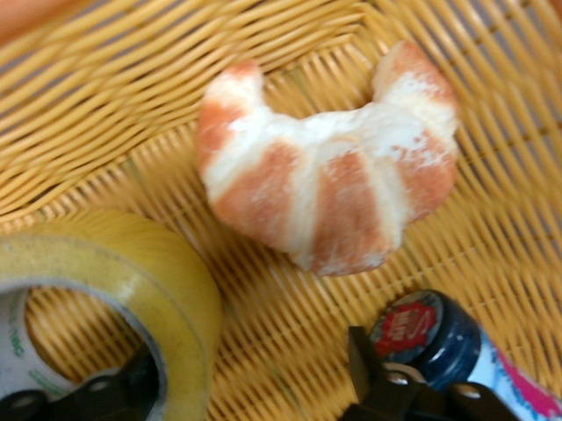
Prompt: Horizontally in the photo, is the path from the dark-capped bottle to the croissant to the right or to the left? Answer in JSON.
Response: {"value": "left"}

Prompt: With respect to the picture, does the croissant head down or up to reach the dark-capped bottle? Answer in JSON.
Response: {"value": "down"}

